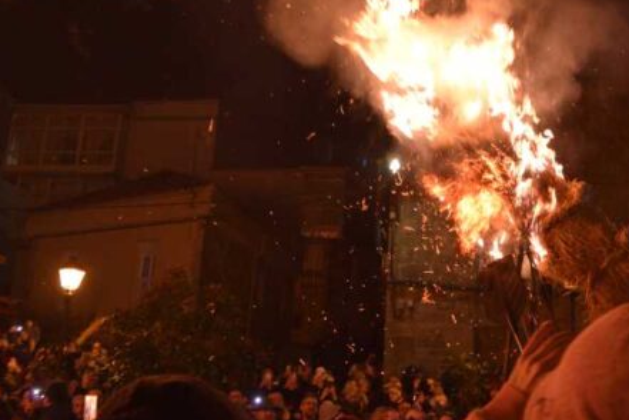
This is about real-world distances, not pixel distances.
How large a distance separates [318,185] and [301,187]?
1.98 ft

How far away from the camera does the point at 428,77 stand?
983 cm

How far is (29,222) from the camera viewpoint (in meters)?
26.4

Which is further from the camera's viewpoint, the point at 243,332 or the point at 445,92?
the point at 243,332

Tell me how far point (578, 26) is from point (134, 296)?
1426 cm

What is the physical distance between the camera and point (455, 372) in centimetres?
1904

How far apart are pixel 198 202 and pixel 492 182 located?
1609 centimetres

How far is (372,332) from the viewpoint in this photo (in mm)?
29132

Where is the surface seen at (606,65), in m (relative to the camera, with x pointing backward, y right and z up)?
(-20.95, 7.76, 3.84)

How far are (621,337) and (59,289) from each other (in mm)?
25164

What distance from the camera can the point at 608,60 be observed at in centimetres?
2091

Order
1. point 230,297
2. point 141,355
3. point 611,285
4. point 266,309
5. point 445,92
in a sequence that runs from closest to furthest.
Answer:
point 611,285 → point 445,92 → point 141,355 → point 230,297 → point 266,309

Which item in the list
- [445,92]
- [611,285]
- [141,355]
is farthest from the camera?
[141,355]

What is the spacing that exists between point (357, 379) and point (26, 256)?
1499 centimetres

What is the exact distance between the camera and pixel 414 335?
21.3 meters

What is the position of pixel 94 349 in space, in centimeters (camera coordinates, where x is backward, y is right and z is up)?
(-1564, -406, -257)

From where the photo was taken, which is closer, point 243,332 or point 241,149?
point 243,332

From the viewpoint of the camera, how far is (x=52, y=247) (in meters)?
25.7

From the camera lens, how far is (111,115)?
29.3 m

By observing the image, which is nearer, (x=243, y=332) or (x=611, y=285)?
(x=611, y=285)

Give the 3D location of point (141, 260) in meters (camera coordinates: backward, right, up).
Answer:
(-24.16, -4.98, -1.45)

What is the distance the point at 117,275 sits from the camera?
2434 centimetres

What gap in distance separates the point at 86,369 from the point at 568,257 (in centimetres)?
1183
